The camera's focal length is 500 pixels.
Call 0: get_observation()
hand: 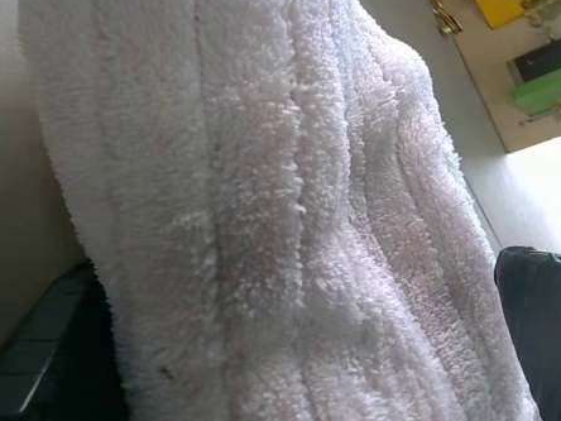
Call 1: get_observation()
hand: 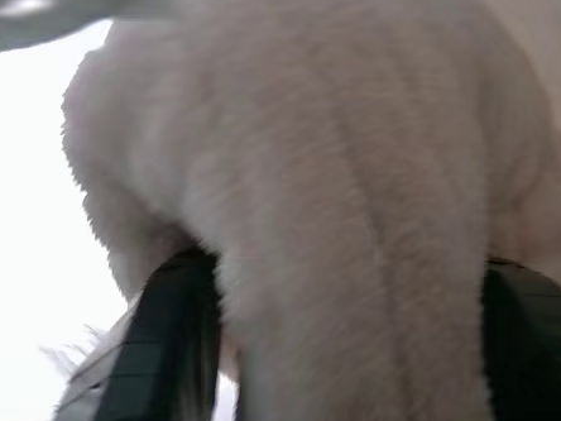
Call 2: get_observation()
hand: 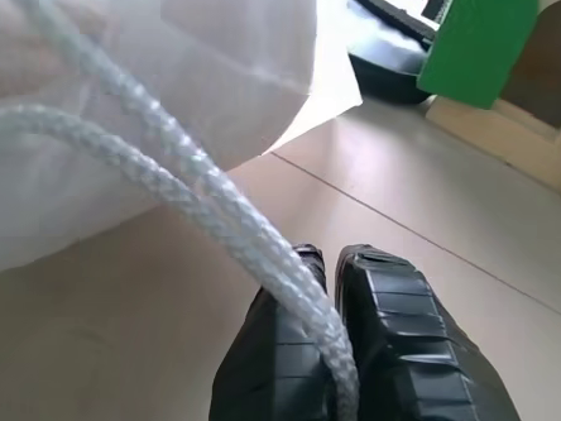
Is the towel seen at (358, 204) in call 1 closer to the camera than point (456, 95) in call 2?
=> yes
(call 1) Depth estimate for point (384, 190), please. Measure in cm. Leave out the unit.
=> 6.2
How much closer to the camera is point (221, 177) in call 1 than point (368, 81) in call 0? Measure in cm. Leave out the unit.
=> 4.0
